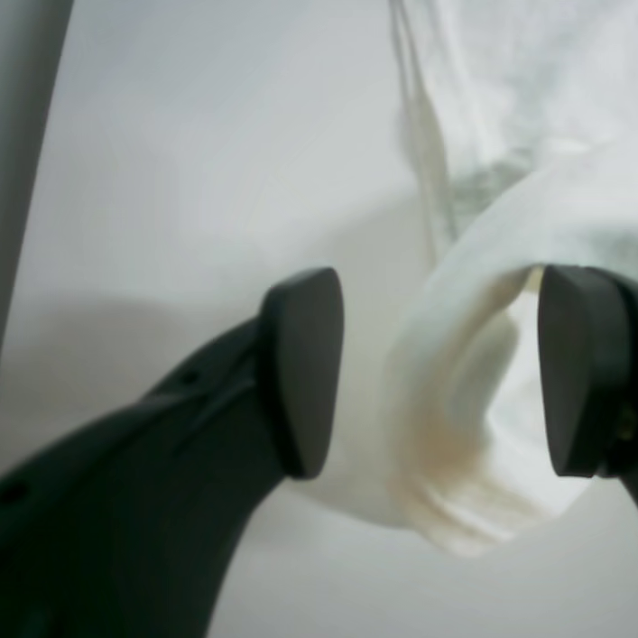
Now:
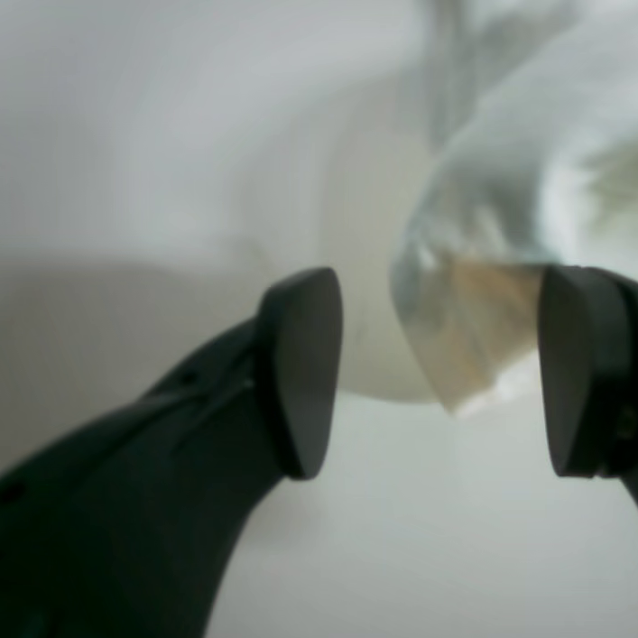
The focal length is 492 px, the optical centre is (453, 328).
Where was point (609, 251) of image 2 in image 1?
hidden
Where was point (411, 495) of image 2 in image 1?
[471, 622]
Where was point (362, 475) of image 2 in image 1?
[426, 605]
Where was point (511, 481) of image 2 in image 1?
[559, 605]
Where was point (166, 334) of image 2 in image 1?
hidden
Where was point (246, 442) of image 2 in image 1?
on the gripper
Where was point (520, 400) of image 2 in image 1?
[558, 528]
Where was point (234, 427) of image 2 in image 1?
on the gripper
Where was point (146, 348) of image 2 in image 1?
hidden
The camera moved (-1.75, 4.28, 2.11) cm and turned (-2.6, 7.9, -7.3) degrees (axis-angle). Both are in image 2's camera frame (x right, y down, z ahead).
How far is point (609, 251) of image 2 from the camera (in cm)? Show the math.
Same point in image 1: hidden, so can't triangulate
Estimated depth: about 14.1 cm
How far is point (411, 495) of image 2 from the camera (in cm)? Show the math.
Same point in image 1: (471, 622)
Lens distortion: small
With the camera's turn undone = (471, 622) rotated by (2.6, -7.9, 7.3) degrees = (368, 591)
Shift in y = 591 - 495 = 96 px
Pixels from centre = 591 - 328 = 263 px
Depth = (focal length * move down - pixels from centre * move ahead) / shift = (492 * 4.28 - 263 * 2.11) / 96 = (2105.76 - 554.93) / 96 = 1550.83 / 96 = 16.2 cm
